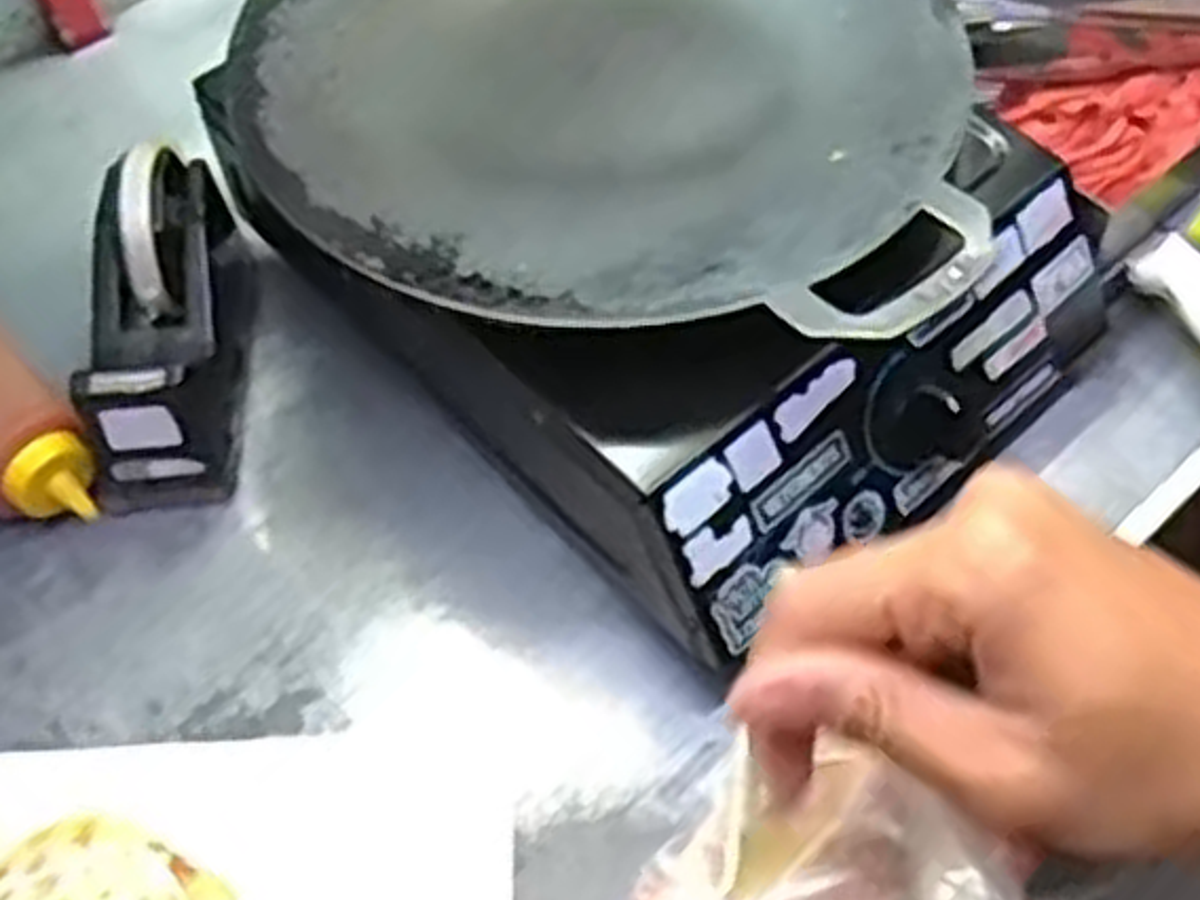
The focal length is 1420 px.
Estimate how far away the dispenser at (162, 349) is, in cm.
70.0
